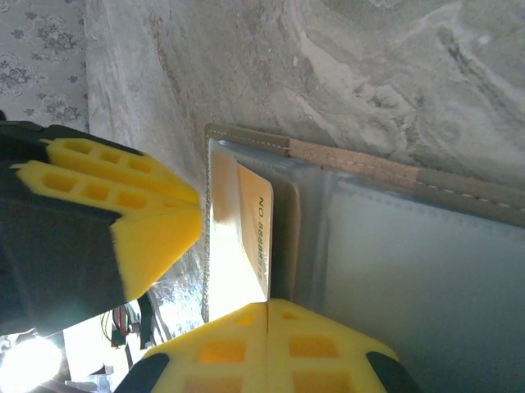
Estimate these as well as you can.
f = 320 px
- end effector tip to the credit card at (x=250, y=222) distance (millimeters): 29
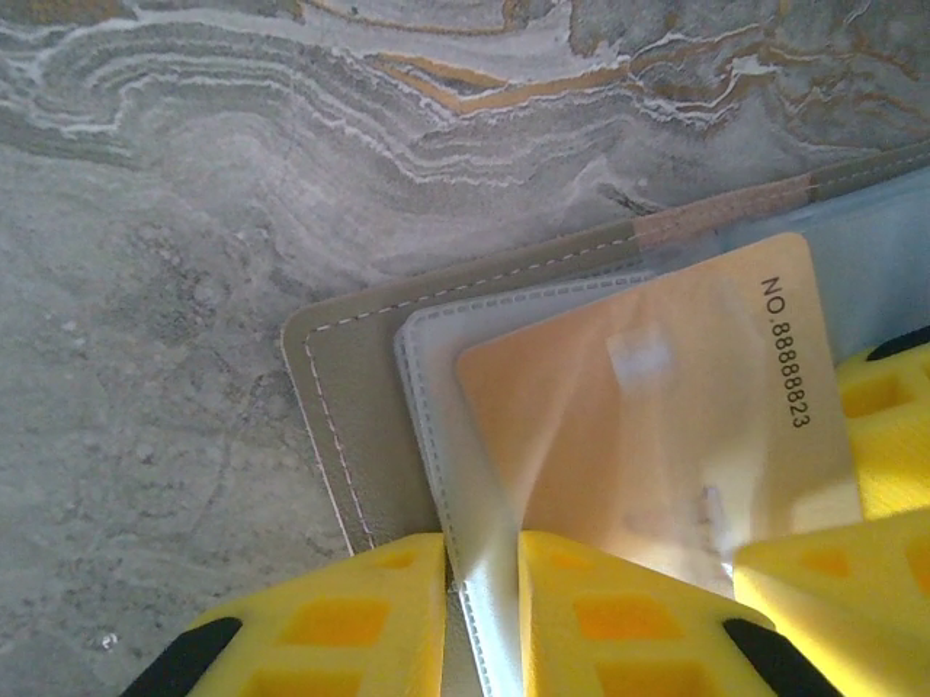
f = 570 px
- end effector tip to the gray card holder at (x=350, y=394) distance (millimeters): 35
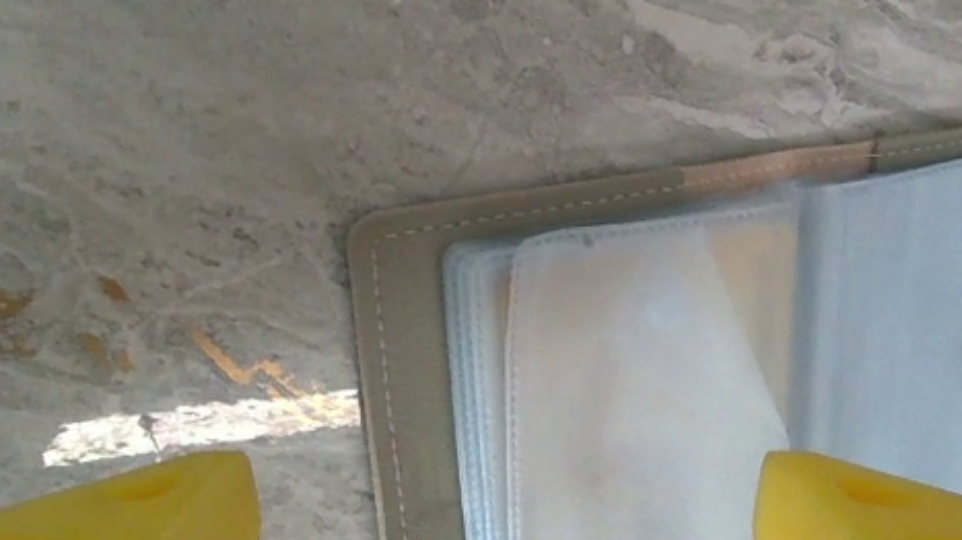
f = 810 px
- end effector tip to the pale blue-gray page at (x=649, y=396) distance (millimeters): 60
